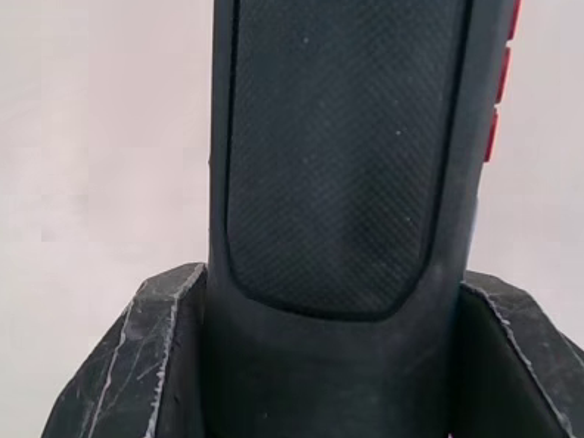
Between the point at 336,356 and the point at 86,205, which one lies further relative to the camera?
the point at 86,205

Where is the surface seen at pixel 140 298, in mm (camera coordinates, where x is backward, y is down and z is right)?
(-81, 11, -21)

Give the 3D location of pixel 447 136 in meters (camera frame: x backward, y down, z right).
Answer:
(-0.067, -0.009, 0.018)

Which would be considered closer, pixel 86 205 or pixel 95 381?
pixel 95 381

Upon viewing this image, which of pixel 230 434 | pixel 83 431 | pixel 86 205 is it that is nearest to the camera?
pixel 83 431

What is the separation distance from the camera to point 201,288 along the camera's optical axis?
0.089 metres

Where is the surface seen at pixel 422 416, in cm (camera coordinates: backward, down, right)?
(-7.9, 2.7, 1.8)

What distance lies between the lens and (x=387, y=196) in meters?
0.068

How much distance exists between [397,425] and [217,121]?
0.150 ft

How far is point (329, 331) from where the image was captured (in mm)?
72

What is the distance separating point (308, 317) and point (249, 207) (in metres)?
0.016

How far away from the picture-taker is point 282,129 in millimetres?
68

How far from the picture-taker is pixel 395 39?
2.50 inches

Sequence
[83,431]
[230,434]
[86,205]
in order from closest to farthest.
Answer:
[83,431], [230,434], [86,205]

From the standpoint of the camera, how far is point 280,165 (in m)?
0.069

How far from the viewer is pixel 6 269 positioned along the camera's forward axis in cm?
16.9

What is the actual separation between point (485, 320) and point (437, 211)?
0.056 ft

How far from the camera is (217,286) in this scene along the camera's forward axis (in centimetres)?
7.8

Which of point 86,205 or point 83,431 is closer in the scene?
point 83,431

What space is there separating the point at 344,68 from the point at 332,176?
0.040 ft

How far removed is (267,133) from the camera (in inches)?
2.70

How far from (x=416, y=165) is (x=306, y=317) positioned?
0.90 inches
